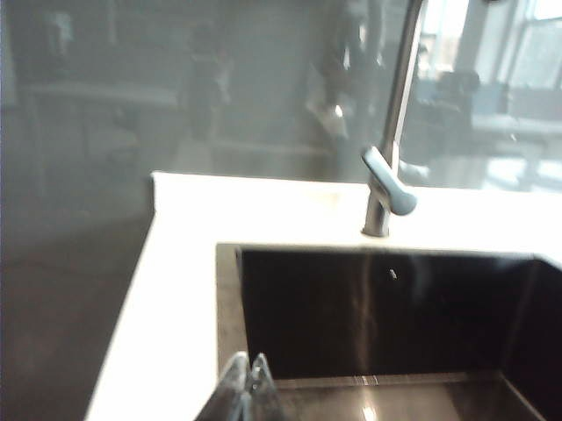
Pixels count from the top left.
Operator: How far away does the spot at column 70, row 360 sit from the point where this was shot, in centimetres?
Robot: 70
Operator: At what distance from the camera does the spot at column 307, row 309 appear, in centimetres?
Robot: 55
Operator: Distance of the spot at column 128, row 273 from the lens, in centimetres?
Robot: 66
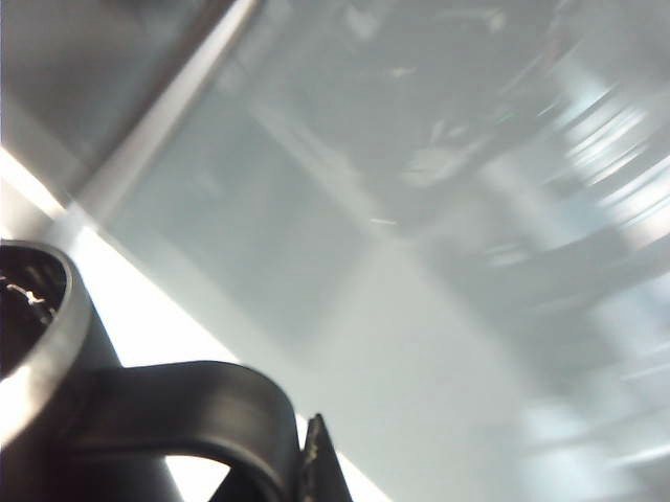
Operator: How far away does the spot at column 504, row 225 sit from the point where this was shot, in centimetres?
Robot: 42
Operator: At what distance from the camera does the spot at column 264, row 282 appear, in centimetres?
Robot: 51
Operator: Distance of the spot at column 359, row 83 from the lens, in centimetres?
Robot: 39
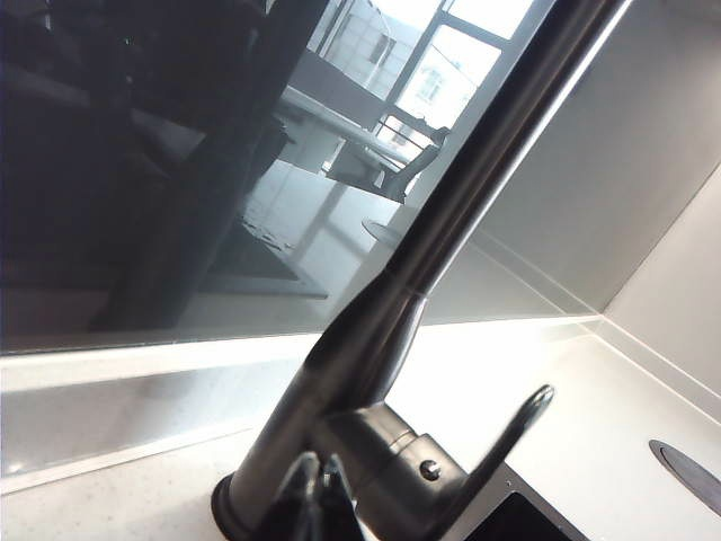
Operator: How far away does the spot at column 248, row 413 sit from the point where this was shot, in centimetres?
Robot: 30
Operator: At what distance from the camera does the spot at column 285, row 165 appear, in centimetres?
Robot: 25
Operator: Distance of the spot at column 24, row 240 from the lens, in centimetres?
Robot: 19
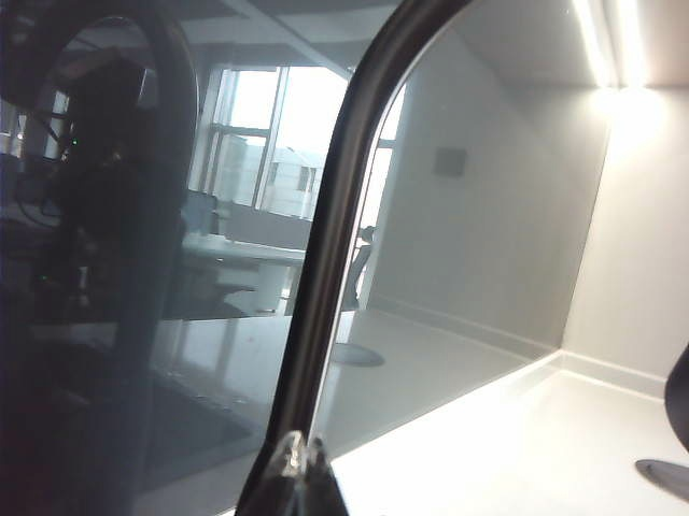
Operator: How far away does the spot at column 190, row 143 sit from the point where this was shot, in centimetres?
Robot: 27
Operator: At what distance from the camera does the spot at column 286, row 217 appear, in centimetres?
Robot: 34
Operator: Distance of the spot at column 276, row 324 from the lens, in centimetres?
Robot: 35
